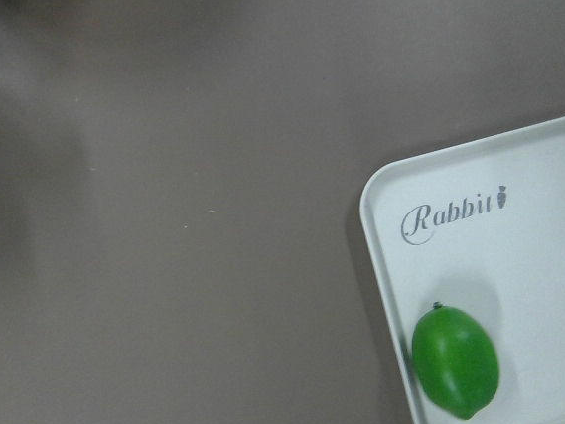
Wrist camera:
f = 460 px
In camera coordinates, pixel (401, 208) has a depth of 346 mm.
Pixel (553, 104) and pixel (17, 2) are 418 mm apart.
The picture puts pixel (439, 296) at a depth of 342 mm.
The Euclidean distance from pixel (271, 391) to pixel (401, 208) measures 164 mm.
